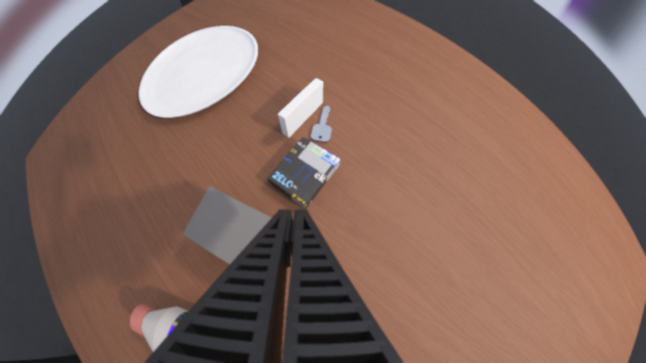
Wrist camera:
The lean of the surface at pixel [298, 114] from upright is 0 degrees.
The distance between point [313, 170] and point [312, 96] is 8 cm.
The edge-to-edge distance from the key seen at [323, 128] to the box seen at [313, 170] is 1 cm.
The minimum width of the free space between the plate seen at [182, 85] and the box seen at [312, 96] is 9 cm.
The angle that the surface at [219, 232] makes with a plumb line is 90 degrees.
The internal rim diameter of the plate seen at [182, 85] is 18 cm.
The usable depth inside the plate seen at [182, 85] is 1 cm.
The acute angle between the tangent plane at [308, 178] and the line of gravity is 90 degrees.
